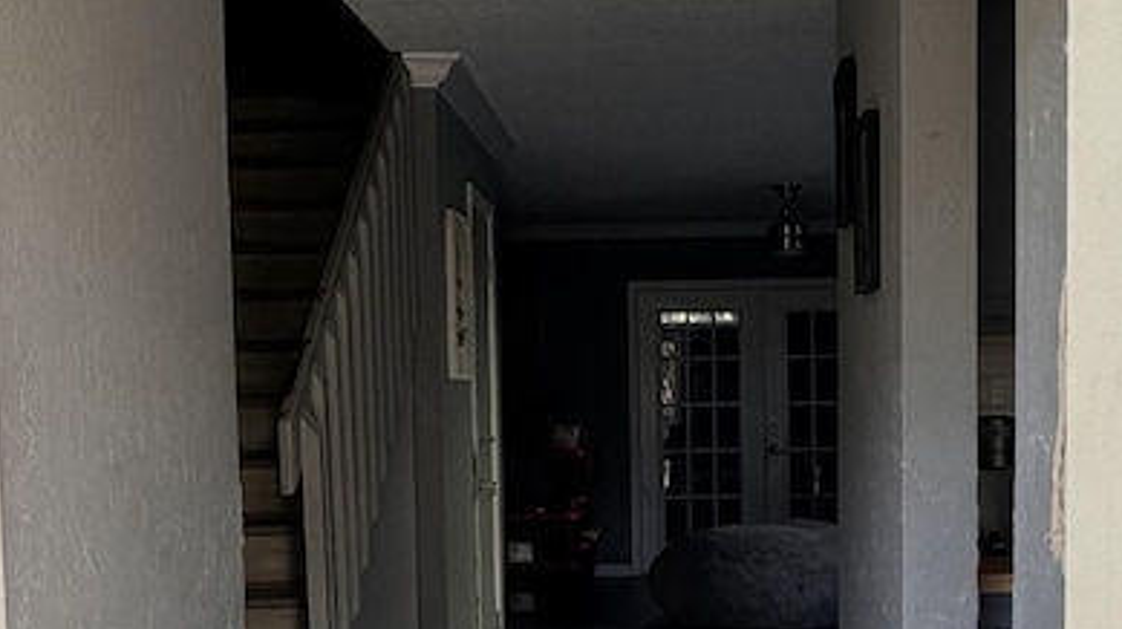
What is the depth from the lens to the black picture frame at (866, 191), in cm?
320.5
